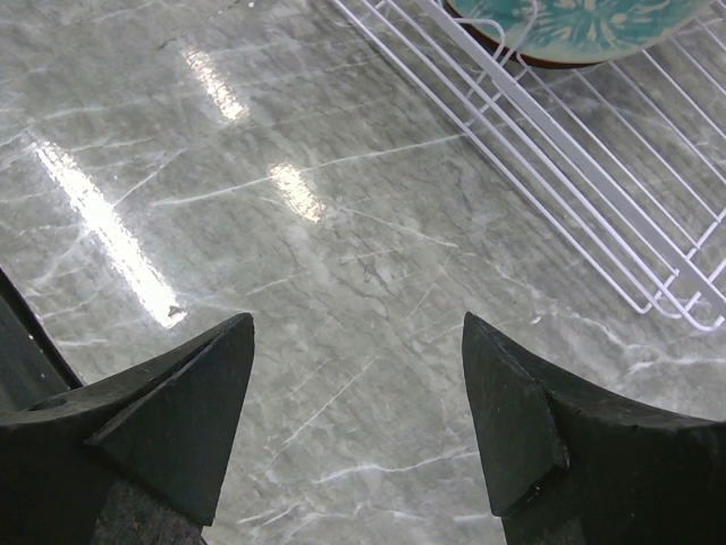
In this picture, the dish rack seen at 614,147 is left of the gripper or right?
Easy: right.
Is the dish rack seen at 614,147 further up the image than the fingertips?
Yes.
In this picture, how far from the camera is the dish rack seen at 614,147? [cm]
Around 36.7cm.
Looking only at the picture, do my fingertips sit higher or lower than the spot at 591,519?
The fingertips are higher in the picture.
